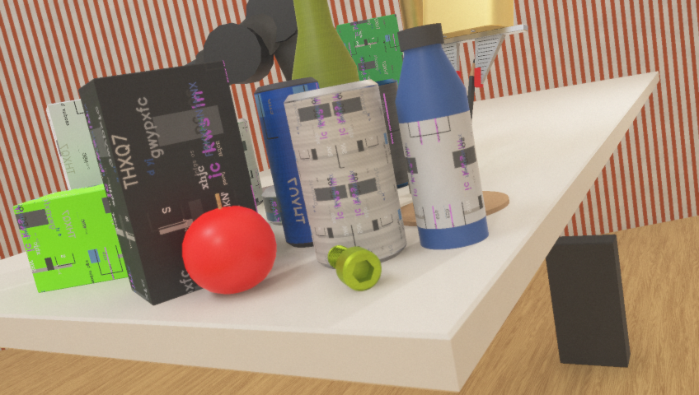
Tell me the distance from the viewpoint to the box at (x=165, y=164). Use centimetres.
40.8 cm
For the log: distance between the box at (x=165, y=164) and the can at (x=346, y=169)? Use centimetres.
12.6 cm
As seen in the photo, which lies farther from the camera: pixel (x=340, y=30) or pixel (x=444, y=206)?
Pixel (x=340, y=30)
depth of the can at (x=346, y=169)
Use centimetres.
38.7 cm
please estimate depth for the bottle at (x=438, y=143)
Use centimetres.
39.2 cm
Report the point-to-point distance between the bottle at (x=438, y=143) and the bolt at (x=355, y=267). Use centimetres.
10.1 cm
